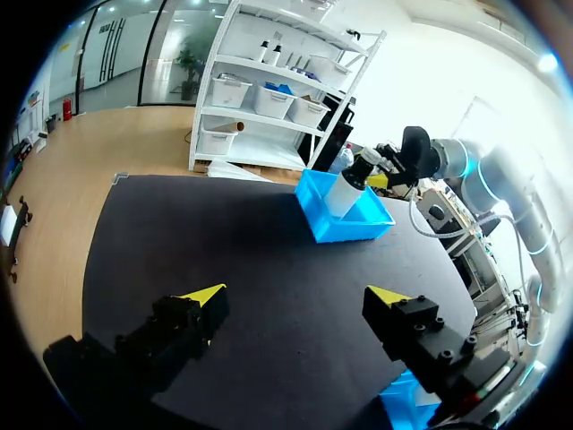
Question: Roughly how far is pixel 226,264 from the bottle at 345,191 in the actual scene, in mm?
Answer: Roughly 266 mm.

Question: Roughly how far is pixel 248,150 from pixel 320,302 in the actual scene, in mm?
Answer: Roughly 1610 mm.

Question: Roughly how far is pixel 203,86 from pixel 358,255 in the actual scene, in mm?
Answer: Roughly 1354 mm.

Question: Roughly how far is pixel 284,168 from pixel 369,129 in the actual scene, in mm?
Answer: Roughly 1289 mm.

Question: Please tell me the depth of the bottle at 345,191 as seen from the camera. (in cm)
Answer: Depth: 37.4 cm.

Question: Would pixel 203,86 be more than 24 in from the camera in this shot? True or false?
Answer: true

